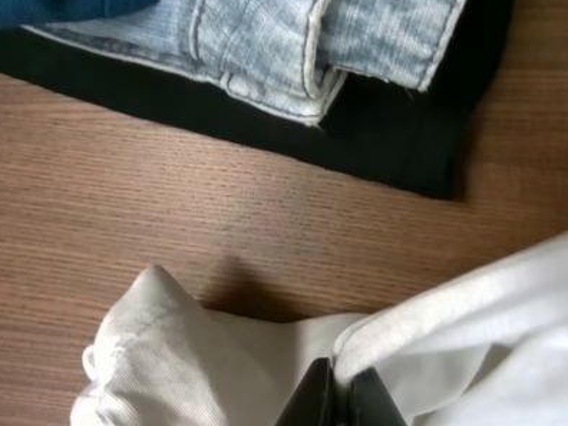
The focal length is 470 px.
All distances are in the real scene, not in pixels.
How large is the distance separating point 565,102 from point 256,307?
161 millimetres

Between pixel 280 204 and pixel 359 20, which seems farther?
pixel 280 204

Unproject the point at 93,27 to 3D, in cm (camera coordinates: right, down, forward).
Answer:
(-6.3, -6.2, 16.6)

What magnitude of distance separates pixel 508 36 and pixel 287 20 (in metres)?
0.110

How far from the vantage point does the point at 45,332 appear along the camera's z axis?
0.793 ft

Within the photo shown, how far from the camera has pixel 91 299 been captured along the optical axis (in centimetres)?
23.5

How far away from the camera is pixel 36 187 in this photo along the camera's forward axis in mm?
240

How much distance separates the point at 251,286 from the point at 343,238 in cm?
4.7

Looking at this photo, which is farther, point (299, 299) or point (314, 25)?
point (299, 299)

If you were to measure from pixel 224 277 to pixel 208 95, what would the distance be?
0.081m

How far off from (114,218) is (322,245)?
0.327ft

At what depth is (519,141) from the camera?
0.607 ft

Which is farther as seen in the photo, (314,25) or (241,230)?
(241,230)

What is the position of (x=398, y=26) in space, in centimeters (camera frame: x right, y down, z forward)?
(3.2, -5.2, 12.6)

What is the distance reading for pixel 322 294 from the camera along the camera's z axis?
20.8 centimetres

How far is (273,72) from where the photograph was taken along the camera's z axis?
0.140 meters

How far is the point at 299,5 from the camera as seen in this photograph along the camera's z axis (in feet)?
0.415

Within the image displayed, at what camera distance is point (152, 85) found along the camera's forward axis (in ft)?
0.657

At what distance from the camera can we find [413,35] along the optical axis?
0.412ft

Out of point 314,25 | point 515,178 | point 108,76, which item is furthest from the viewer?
point 108,76

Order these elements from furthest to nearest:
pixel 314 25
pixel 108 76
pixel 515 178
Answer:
pixel 108 76 → pixel 515 178 → pixel 314 25

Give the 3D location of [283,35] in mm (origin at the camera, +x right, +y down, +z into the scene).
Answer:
(0, -50, 131)

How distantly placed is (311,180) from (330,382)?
0.134 metres
